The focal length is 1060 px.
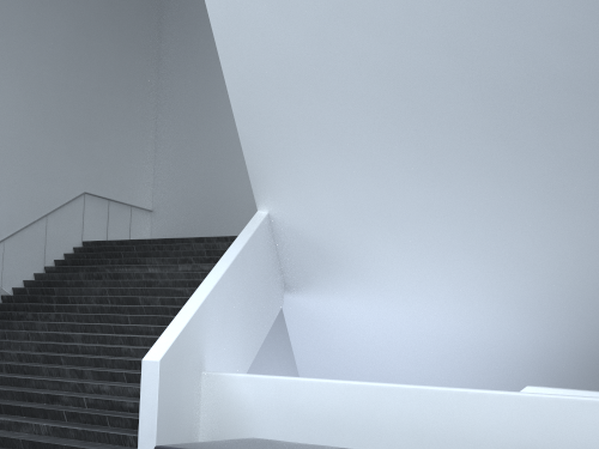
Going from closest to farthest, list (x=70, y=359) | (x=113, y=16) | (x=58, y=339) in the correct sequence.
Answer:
(x=70, y=359)
(x=58, y=339)
(x=113, y=16)

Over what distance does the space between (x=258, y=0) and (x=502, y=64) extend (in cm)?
354

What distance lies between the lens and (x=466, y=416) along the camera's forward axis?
12.0 metres

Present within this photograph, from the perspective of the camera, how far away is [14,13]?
21092mm

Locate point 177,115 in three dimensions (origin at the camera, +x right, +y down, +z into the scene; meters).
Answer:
(-3.08, -2.76, 26.71)

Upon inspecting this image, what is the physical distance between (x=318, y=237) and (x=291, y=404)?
4985mm

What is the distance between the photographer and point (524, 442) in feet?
37.9

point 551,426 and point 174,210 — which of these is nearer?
point 551,426

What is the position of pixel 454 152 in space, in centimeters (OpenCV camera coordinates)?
(205, -96, 1427)

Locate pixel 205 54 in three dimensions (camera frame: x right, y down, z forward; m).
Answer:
(-2.35, -4.24, 26.39)

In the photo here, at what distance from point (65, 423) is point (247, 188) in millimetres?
11821

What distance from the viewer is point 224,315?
604 inches

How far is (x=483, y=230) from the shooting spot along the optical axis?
49.7ft

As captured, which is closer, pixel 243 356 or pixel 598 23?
pixel 598 23

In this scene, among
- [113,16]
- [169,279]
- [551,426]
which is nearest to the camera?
[551,426]

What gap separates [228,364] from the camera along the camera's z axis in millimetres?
15602

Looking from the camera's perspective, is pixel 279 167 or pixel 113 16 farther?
pixel 113 16

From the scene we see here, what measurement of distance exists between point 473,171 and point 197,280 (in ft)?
20.4

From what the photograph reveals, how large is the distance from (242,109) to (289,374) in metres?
9.17

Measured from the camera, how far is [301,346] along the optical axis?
69.9ft

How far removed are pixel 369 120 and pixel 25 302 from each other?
8.80 metres

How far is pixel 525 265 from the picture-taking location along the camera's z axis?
15201 mm

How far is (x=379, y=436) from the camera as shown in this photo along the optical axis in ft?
41.2
